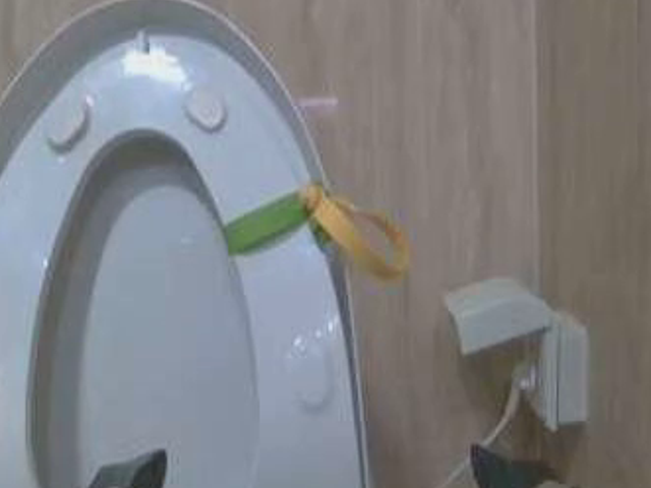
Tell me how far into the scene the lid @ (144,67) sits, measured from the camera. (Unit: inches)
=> Approximately 23.8 inches
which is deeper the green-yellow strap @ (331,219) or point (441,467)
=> Point (441,467)
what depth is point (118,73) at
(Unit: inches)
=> Approximately 23.7 inches
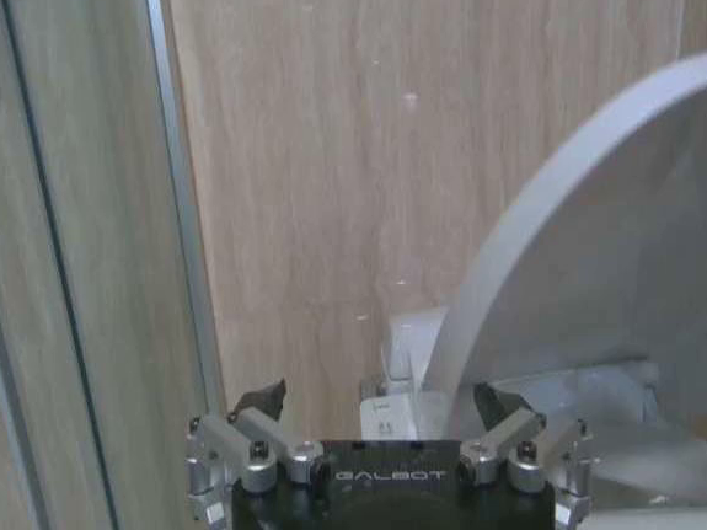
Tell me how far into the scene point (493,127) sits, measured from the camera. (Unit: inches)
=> Approximately 34.4 inches
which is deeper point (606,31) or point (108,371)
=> Point (606,31)
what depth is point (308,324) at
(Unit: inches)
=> Approximately 36.5 inches
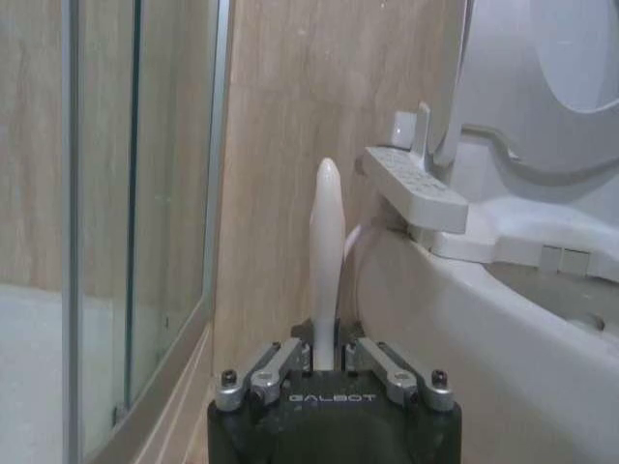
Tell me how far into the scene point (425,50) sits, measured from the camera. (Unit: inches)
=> Approximately 31.5 inches
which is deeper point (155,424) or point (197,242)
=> Point (197,242)
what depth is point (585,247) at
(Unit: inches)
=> Approximately 19.0 inches
